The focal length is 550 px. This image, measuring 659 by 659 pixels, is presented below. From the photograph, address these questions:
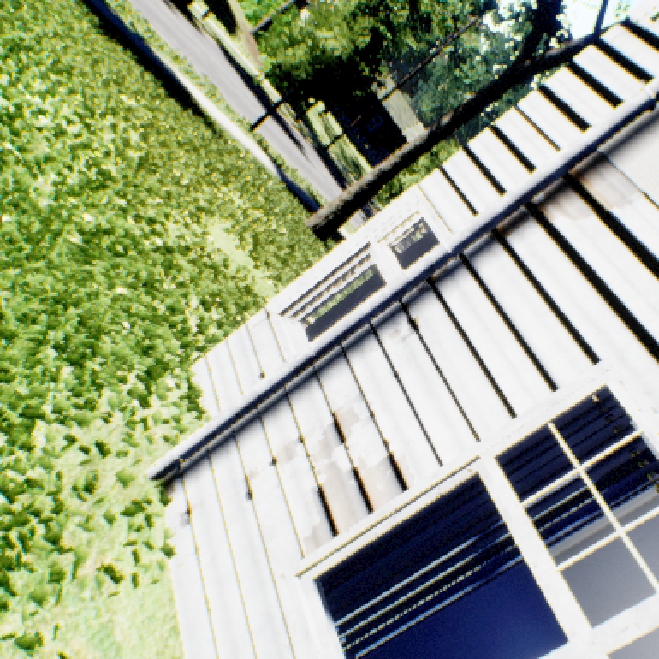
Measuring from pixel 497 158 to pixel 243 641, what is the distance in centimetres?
355

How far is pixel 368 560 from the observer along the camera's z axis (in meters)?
3.08

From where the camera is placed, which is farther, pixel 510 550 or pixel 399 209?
pixel 399 209

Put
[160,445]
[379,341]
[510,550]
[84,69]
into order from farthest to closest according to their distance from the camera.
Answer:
[84,69] → [160,445] → [379,341] → [510,550]

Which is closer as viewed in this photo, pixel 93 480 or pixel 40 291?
pixel 93 480

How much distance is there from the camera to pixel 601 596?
33.3 ft

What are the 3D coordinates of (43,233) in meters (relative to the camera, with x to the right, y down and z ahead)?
(-2.26, -0.76, 4.90)

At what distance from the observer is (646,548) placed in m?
9.99

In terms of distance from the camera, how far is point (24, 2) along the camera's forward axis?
31.7 ft

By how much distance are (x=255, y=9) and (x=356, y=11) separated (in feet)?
79.6

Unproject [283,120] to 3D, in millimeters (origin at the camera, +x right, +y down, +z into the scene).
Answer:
(-2170, -10952, 30082)

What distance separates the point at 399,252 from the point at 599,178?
194cm

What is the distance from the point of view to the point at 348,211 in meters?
16.7

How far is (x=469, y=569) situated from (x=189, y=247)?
5.74 meters

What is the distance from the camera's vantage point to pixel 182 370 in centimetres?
494

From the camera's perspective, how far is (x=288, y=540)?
310 centimetres

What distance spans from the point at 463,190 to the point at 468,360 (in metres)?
1.70

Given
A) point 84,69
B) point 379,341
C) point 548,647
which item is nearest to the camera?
point 379,341

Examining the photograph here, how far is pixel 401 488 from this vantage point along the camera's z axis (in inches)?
110

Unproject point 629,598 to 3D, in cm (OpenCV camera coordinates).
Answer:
(593, 532, 985)

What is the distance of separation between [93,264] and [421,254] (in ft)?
9.32

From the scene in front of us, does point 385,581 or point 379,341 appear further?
point 379,341

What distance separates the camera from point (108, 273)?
16.8 ft
